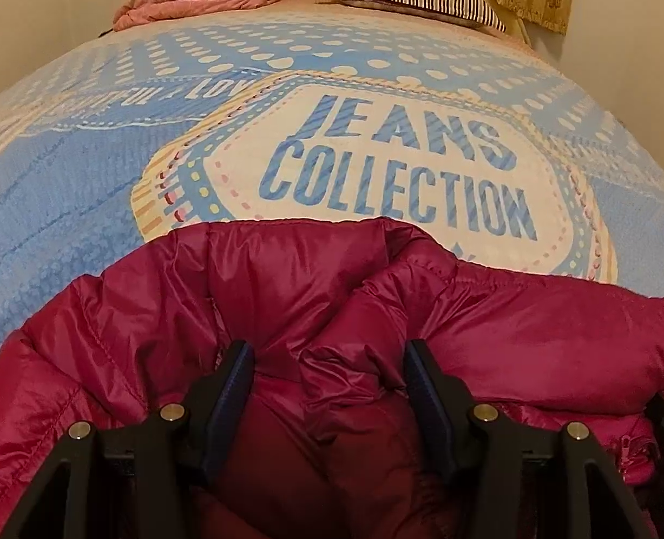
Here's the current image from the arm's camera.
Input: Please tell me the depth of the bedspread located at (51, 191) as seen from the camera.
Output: About 0.173 m from the camera.
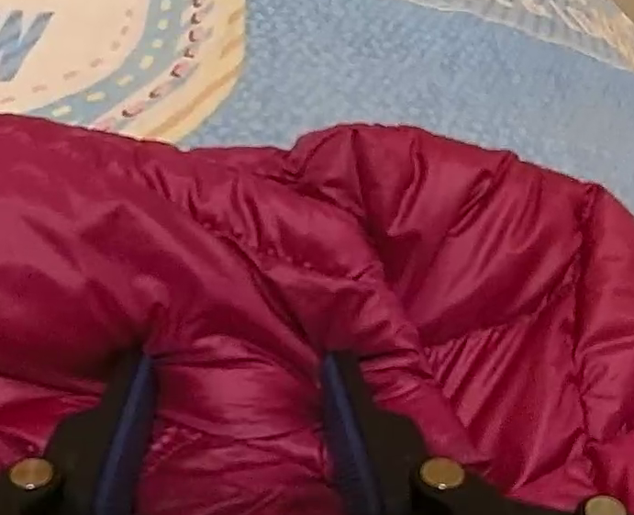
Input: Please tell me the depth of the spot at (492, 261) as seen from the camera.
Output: About 0.133 m from the camera.
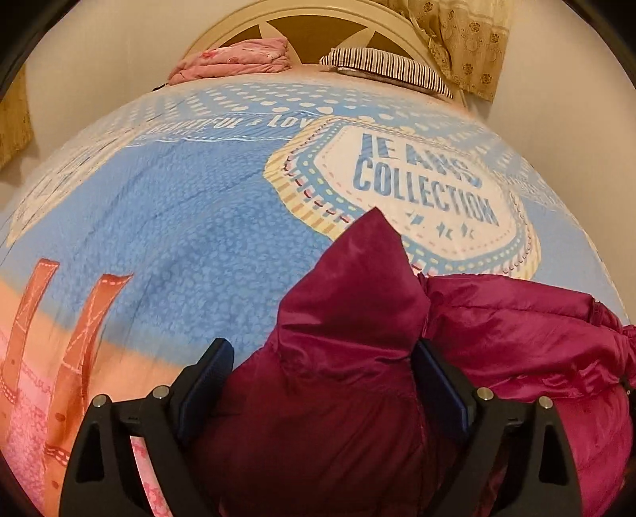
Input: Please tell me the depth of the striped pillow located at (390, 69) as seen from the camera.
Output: About 0.798 m from the camera.
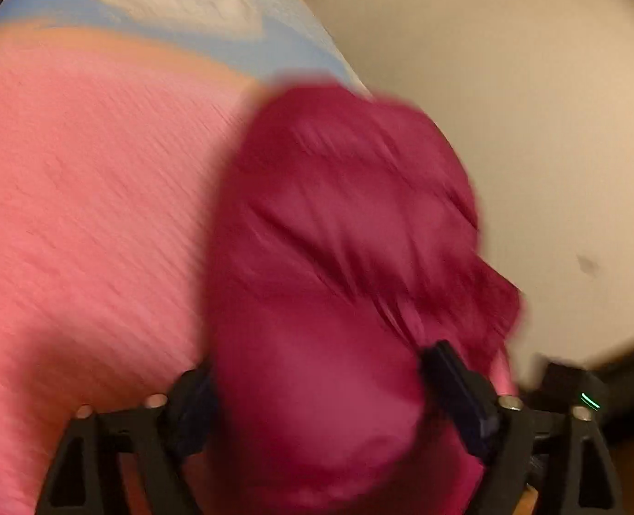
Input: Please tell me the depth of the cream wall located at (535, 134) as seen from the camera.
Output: About 0.912 m from the camera.
